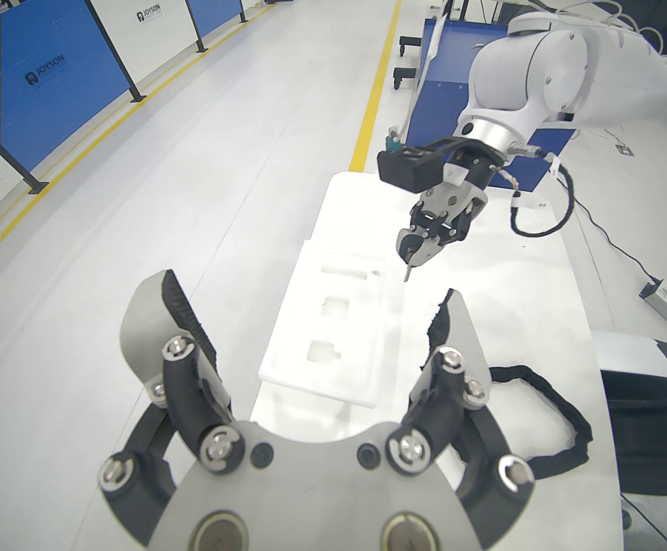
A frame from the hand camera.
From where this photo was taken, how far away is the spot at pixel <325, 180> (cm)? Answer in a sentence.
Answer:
In camera coordinates, the spot at pixel <325, 180> has a depth of 162.8 cm.
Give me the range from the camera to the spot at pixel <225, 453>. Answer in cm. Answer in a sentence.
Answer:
The spot at pixel <225, 453> appears at a camera distance of 5.8 cm.
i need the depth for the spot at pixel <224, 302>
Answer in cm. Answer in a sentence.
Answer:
The distance between the lens and the spot at pixel <224, 302> is 121.6 cm.
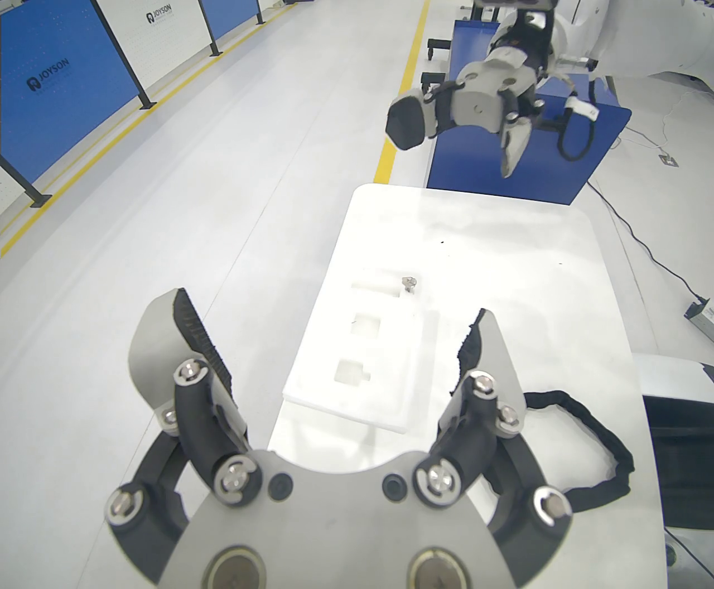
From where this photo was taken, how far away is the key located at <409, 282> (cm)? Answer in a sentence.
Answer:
In camera coordinates, the key located at <409, 282> has a depth of 52.2 cm.
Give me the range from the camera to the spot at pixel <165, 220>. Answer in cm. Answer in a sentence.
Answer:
The spot at pixel <165, 220> appears at a camera distance of 162.9 cm.
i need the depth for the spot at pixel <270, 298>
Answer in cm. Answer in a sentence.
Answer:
The distance between the lens and the spot at pixel <270, 298> is 127.4 cm.
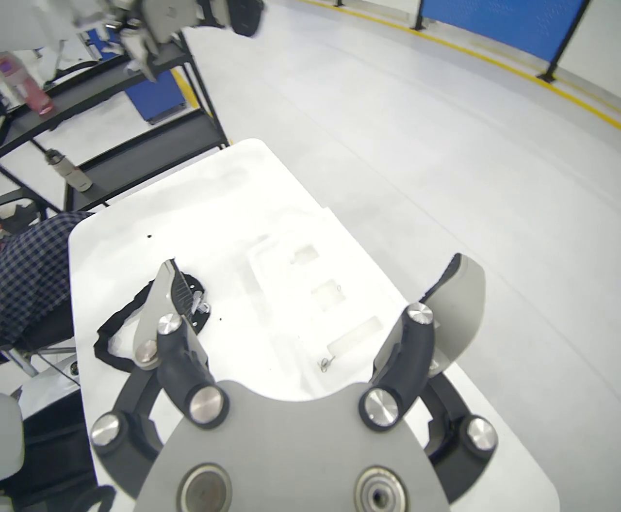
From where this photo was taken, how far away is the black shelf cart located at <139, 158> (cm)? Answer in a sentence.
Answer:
In camera coordinates, the black shelf cart located at <139, 158> has a depth of 109.0 cm.
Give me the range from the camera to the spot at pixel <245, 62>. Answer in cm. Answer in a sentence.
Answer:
The spot at pixel <245, 62> appears at a camera distance of 237.0 cm.
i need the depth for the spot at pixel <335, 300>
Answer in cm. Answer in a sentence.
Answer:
The distance between the lens and the spot at pixel <335, 300> is 40.9 cm.
